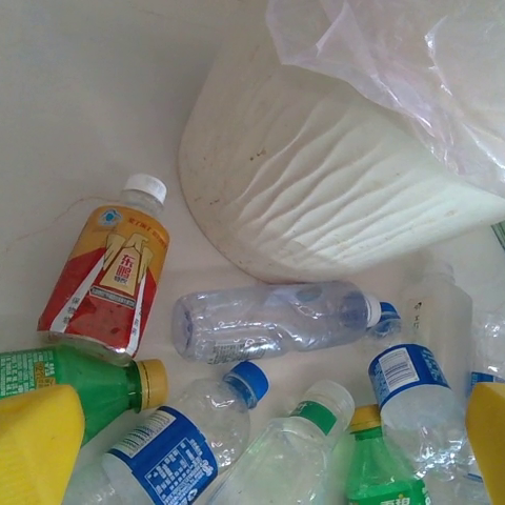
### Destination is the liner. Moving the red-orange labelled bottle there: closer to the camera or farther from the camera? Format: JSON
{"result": "closer"}

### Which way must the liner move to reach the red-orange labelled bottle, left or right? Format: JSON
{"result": "left"}

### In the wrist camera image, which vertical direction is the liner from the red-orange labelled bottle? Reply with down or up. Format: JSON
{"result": "up"}

